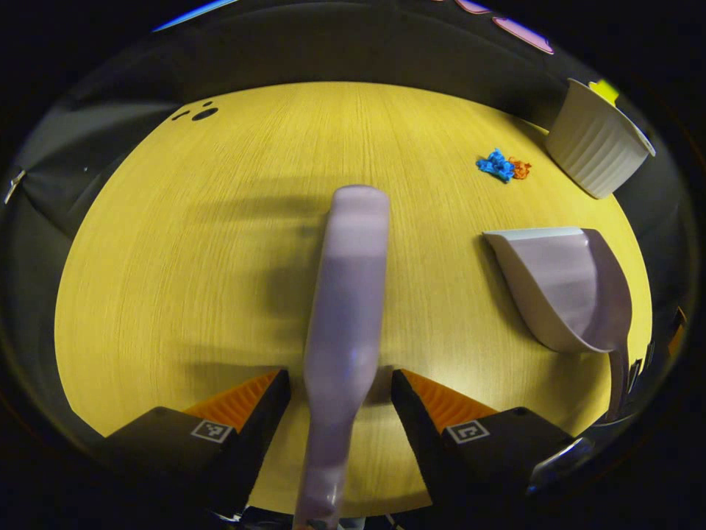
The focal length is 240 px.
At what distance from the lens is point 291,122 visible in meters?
0.270

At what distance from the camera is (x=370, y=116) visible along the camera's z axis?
28.5 centimetres

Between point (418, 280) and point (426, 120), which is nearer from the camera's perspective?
point (418, 280)

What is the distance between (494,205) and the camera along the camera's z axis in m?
0.226

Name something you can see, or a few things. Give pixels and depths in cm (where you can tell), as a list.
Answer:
- dustpan (565, 283)
- desktop (197, 258): 17.6 cm
- garbage bin (598, 140)
- broom (348, 294)

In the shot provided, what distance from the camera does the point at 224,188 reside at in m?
0.210

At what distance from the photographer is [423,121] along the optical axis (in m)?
0.290

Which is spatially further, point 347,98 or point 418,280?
point 347,98

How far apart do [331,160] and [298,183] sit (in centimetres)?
5.3

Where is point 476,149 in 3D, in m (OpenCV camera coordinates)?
(0.183, -0.191, 0.269)

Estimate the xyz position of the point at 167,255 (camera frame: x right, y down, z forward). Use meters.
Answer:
(-0.178, -0.012, 0.175)

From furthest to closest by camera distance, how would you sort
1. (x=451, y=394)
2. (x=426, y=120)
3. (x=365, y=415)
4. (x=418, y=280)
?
(x=426, y=120), (x=418, y=280), (x=365, y=415), (x=451, y=394)

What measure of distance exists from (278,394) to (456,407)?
0.098 m

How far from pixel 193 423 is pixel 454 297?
0.196m

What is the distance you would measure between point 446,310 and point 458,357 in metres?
0.044

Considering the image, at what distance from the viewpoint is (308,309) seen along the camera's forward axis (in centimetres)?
16.6

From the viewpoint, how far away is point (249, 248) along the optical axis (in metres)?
0.183

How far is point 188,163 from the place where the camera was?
0.754ft
